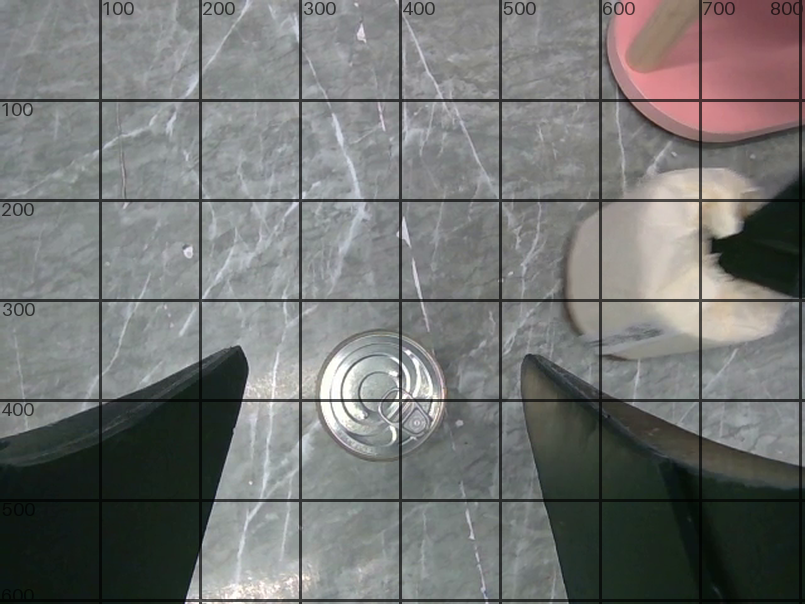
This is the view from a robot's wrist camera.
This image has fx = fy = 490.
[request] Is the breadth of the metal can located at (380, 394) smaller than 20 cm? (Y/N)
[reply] Y
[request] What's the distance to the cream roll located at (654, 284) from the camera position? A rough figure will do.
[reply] 30 cm
